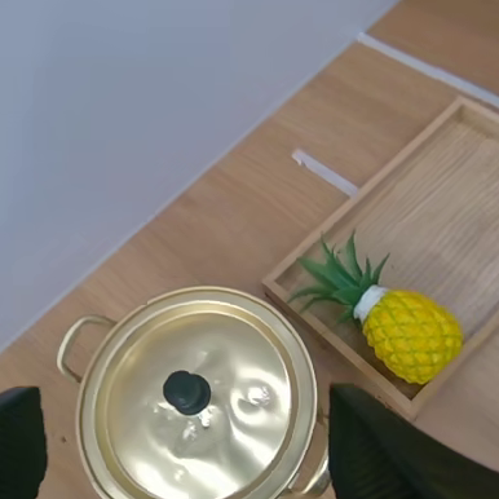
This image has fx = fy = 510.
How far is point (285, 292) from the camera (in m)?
0.419
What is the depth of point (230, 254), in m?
0.476
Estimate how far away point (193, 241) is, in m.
0.492
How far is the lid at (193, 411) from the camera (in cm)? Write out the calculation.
True size ≈ 16.6 cm
Edges: (79, 411), (314, 411)
Size in the image = 314 - 79 = 235 px
Depth = focal length × true size / size in the image = 510 × 16.6 / 235 = 36.0 cm
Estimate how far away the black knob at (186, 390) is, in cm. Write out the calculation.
True size ≈ 3.2 cm
Edges: (169, 375), (205, 407)
Size in the image = √((205 - 169)² + (407 - 375)²) = 48 px
Depth = focal length × true size / size in the image = 510 × 3.2 / 48 = 34.0 cm
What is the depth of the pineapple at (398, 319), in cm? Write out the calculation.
True size ≈ 12.5 cm
Edges: (308, 258), (453, 357)
Size in the image = √((453 - 308)² + (357 - 258)²) = 176 px
Depth = focal length × true size / size in the image = 510 × 12.5 / 176 = 36.2 cm
